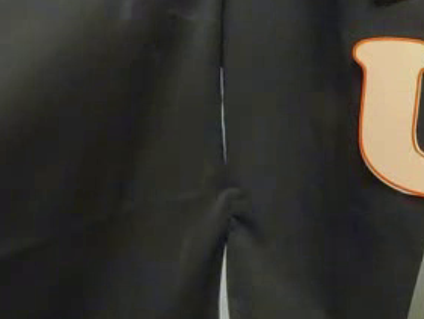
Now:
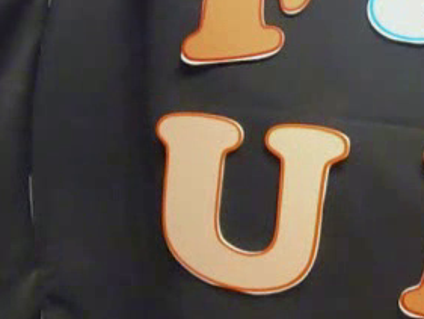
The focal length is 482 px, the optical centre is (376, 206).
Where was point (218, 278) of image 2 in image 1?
[412, 187]
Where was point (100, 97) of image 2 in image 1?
[293, 29]
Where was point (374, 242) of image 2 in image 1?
out of view
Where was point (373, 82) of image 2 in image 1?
out of view
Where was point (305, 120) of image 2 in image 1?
out of view
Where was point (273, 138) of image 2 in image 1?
out of view
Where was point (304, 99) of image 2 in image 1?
out of view
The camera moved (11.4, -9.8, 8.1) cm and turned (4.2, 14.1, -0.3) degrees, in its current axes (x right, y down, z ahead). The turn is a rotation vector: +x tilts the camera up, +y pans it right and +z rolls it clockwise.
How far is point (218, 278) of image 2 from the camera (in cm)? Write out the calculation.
Same point in image 1: (412, 187)
Lens distortion: too large to triangulate
Depth ≈ 68.8 cm
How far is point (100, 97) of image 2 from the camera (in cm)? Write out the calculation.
Same point in image 1: (293, 29)
Lens distortion: too large to triangulate
Depth ≈ 68.0 cm
